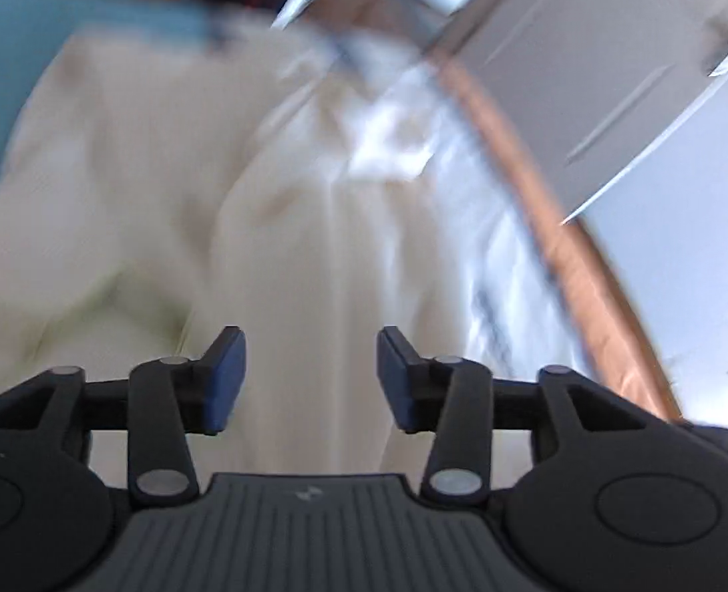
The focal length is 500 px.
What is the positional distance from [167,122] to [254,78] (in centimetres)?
13.4

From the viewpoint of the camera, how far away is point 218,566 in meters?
0.050

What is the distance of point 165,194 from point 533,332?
0.357m

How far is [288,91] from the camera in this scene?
0.456 meters

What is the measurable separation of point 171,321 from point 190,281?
0.031m

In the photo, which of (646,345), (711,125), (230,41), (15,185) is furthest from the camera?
(646,345)

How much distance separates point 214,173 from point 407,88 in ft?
1.245

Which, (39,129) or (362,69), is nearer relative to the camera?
(39,129)

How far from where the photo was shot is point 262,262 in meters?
0.311

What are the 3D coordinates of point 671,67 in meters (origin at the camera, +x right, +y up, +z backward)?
(1.047, 0.704, -1.299)

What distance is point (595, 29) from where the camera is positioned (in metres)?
1.452

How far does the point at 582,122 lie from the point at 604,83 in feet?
0.541

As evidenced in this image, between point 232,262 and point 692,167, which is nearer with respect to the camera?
point 232,262

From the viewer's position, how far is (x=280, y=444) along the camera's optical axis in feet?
0.858

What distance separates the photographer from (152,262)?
10.90 inches

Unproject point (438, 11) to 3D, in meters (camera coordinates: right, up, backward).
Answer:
(0.485, 1.678, -2.624)

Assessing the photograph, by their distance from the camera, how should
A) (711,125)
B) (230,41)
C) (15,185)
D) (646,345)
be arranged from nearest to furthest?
(15,185) < (230,41) < (711,125) < (646,345)

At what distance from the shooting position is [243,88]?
0.422 metres

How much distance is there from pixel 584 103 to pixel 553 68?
0.181 meters

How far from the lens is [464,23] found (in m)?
1.824

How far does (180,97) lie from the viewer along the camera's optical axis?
36.5cm

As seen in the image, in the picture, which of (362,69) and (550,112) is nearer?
(362,69)

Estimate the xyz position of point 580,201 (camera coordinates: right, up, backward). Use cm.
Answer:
(78.0, 31.5, -164.6)
